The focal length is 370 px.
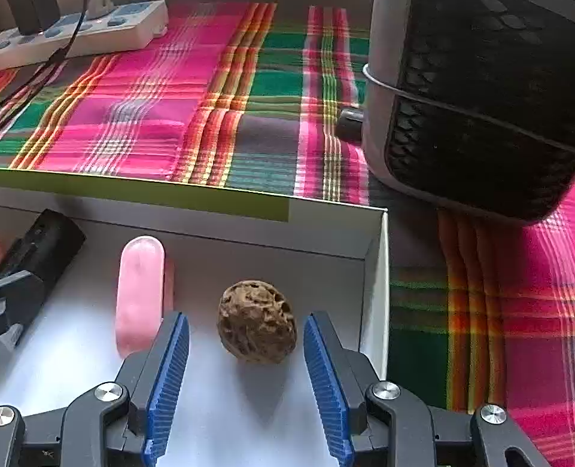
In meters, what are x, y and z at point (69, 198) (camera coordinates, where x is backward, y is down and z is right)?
(-0.156, -0.017, -0.105)

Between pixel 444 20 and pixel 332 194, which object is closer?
pixel 444 20

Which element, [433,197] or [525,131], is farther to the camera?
[433,197]

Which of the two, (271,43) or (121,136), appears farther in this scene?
(271,43)

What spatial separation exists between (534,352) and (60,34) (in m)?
0.45

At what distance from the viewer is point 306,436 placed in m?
0.12

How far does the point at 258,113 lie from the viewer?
8.89 inches

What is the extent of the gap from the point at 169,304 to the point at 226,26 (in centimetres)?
29.2

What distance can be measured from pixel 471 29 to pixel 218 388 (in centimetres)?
16.2

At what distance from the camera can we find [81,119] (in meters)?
0.22

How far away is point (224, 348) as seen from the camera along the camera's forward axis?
0.14 m

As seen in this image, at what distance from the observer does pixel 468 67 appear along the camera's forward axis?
11.7 cm

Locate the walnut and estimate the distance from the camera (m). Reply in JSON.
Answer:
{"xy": [256, 321], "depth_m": 0.119}

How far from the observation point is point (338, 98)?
0.785 ft

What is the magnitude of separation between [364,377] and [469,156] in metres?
0.11

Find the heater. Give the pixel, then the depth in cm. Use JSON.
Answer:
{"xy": [491, 79], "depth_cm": 11.7}

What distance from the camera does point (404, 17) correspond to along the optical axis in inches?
4.53

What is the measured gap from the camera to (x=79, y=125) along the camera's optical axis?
219mm

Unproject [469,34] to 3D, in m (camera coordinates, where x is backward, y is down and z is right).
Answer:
(-0.108, -0.071, 0.068)
